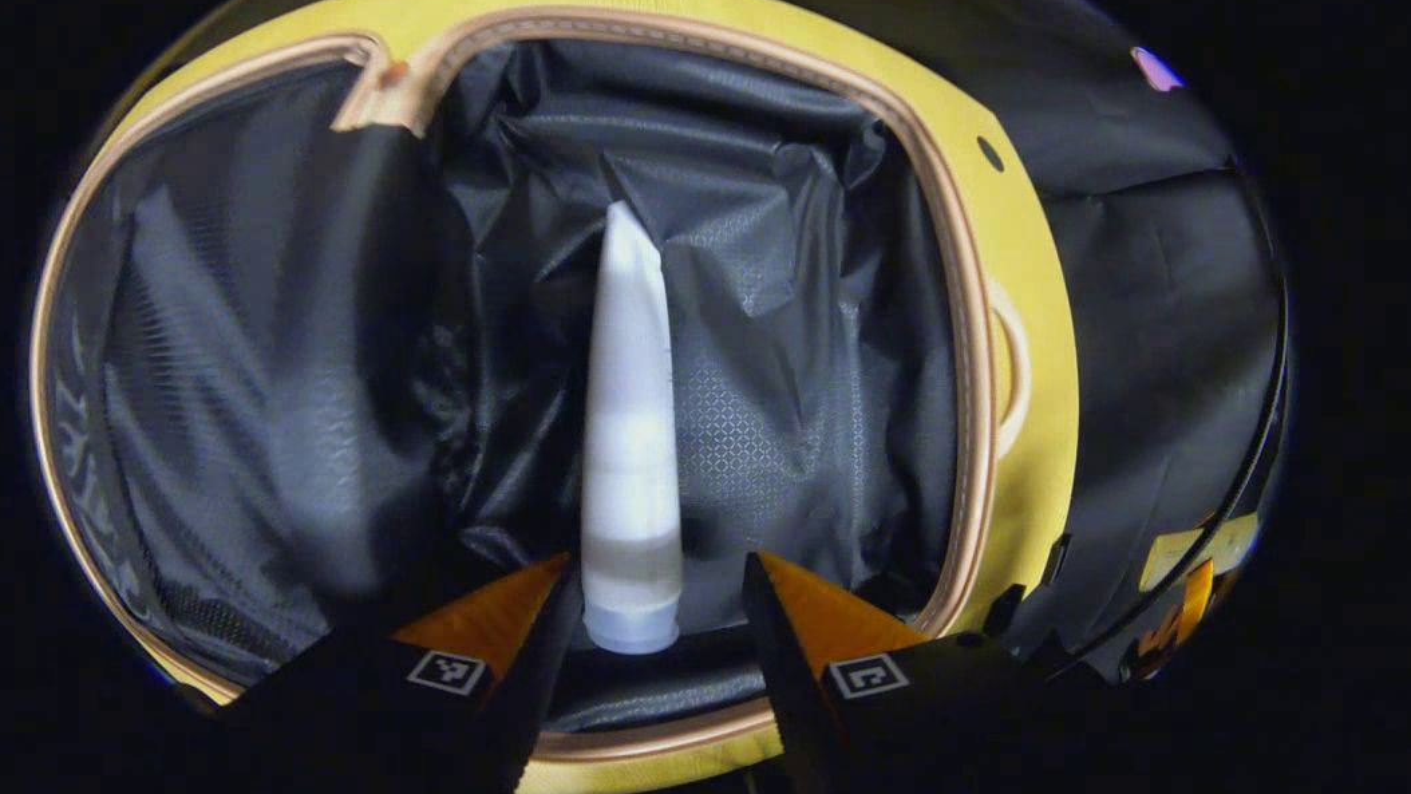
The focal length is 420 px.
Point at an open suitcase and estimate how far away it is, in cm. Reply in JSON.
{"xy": [985, 340], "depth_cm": 14.6}
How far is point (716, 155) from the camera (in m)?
0.176
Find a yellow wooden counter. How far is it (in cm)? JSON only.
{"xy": [1032, 297], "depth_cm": 31.8}
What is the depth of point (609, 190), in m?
0.159
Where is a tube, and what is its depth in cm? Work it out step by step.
Location: (629, 434)
Edge pixels: (584, 429), (675, 429)
Size in the image = 675 - 584 = 91 px
Real size ≈ 2.9 cm
Depth = focal length * real size / size in the image = 420 * 2.9 / 91 = 13.4 cm
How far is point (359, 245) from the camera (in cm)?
7.6
